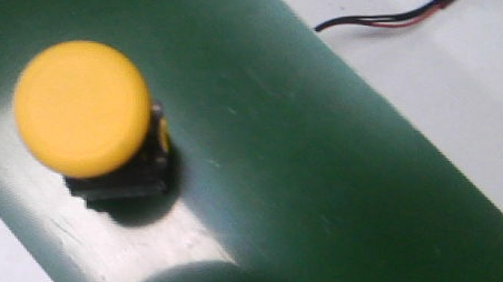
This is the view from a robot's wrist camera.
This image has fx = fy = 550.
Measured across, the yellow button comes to 35 millimeters.
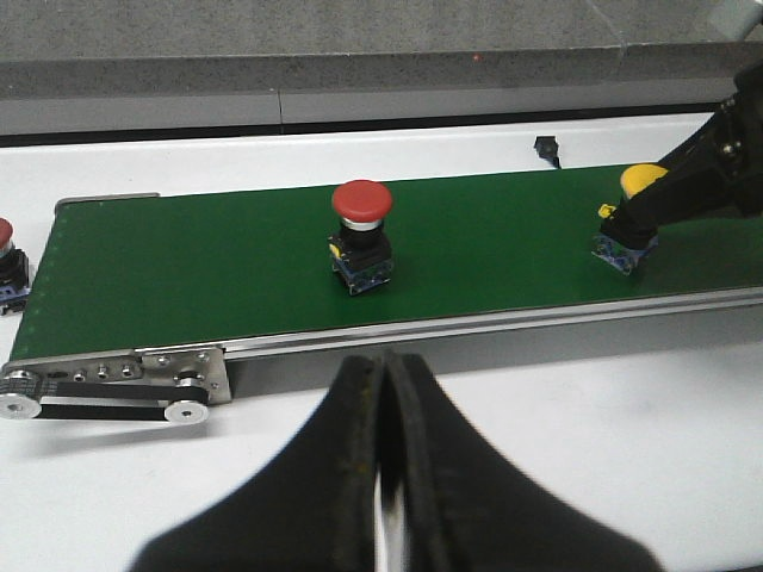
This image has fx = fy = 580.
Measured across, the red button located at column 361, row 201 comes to 35 millimeters.
